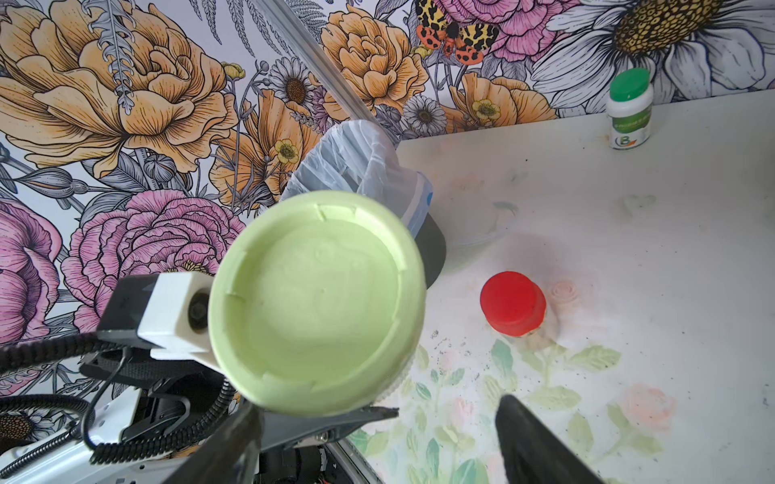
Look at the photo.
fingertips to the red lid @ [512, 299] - 0.28 m
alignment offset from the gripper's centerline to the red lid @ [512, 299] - 0.15 m right and 0.10 m down
